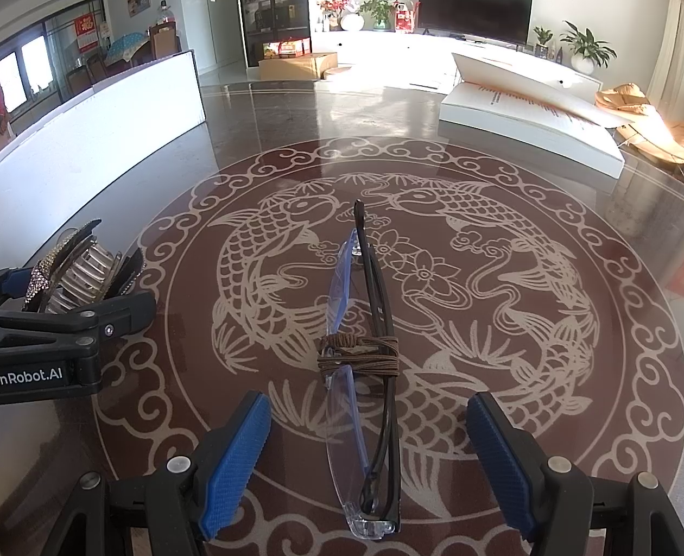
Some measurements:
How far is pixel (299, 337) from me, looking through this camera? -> Roughly 14.3 centimetres.
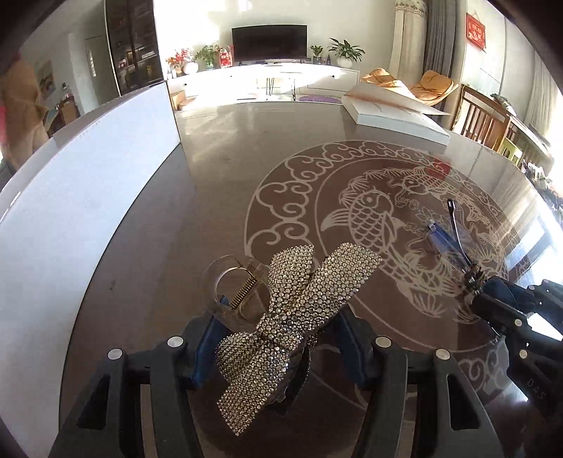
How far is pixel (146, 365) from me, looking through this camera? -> Roughly 6.1 centimetres.
